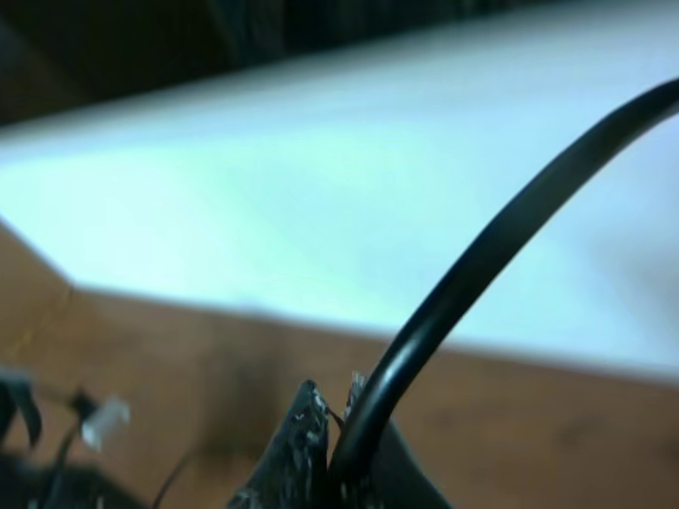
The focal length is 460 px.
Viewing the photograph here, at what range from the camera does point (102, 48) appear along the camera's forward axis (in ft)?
2.183

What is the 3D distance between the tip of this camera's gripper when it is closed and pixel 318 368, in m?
0.576

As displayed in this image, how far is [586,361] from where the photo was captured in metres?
0.530

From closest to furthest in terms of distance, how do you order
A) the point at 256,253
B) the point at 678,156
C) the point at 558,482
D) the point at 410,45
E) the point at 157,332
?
the point at 678,156 < the point at 410,45 < the point at 558,482 < the point at 256,253 < the point at 157,332

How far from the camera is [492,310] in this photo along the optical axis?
530mm

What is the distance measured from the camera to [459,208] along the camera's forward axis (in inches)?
16.83

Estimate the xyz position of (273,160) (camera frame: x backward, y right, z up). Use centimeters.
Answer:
(-47.7, -6.9, 9.8)

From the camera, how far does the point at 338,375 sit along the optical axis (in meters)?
0.637

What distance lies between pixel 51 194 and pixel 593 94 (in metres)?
0.804

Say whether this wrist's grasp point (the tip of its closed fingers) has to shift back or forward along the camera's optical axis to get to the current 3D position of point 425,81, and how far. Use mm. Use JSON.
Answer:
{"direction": "forward", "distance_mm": 251}

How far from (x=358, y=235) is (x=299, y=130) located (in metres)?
0.142

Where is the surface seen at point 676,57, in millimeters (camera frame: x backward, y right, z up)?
(-273, 199, 117)

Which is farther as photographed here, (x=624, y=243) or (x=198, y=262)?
(x=198, y=262)

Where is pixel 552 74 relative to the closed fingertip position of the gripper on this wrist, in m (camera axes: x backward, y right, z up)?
(-0.211, 0.144, 0.154)

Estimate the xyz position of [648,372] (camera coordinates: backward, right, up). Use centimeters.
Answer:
(-50.0, 33.3, -12.7)

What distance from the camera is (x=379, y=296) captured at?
0.601 meters

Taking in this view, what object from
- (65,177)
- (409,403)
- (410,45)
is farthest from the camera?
(65,177)

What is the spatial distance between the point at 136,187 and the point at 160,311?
12.67 inches

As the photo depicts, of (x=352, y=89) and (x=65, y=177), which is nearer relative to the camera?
(x=352, y=89)

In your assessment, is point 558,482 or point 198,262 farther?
point 198,262

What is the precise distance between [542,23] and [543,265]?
21.8 centimetres

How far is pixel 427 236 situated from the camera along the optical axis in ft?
1.556

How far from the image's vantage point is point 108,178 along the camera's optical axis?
648 millimetres

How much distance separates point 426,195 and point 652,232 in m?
0.183

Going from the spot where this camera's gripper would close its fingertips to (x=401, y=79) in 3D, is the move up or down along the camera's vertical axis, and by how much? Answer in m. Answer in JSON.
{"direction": "up", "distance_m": 0.169}

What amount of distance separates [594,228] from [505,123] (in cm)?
12.4

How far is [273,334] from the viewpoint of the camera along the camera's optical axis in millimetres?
732
